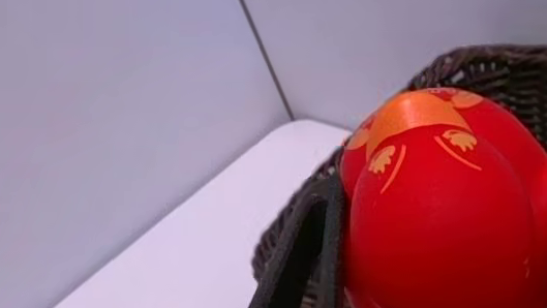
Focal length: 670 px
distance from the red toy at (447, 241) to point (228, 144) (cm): 50.2
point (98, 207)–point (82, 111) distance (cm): 7.3
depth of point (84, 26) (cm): 49.3
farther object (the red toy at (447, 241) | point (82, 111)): point (82, 111)
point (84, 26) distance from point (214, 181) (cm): 15.5
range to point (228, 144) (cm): 58.6
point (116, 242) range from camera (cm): 54.1
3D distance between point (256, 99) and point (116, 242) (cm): 16.7
